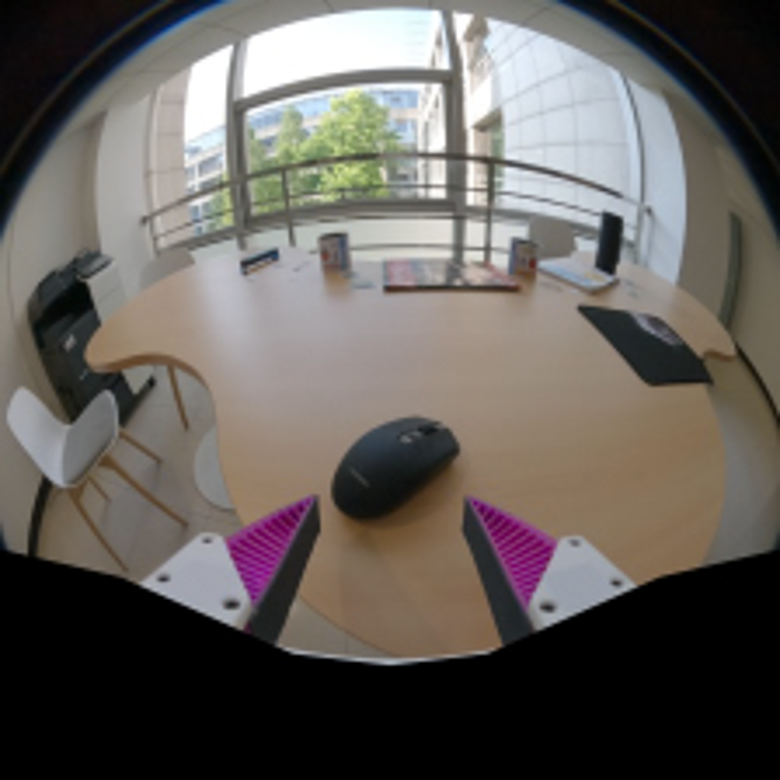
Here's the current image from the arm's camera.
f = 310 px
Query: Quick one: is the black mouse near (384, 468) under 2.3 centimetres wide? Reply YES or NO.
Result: NO
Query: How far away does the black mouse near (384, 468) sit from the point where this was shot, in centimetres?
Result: Around 20.7 centimetres
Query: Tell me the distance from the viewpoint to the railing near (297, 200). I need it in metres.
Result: Around 1.671 metres
